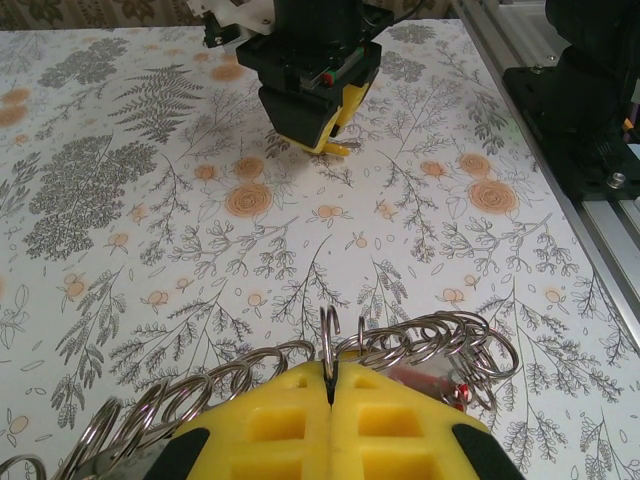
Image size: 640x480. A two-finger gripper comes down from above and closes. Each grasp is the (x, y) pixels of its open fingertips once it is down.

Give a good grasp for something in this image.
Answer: [[260, 333], [277, 374]]

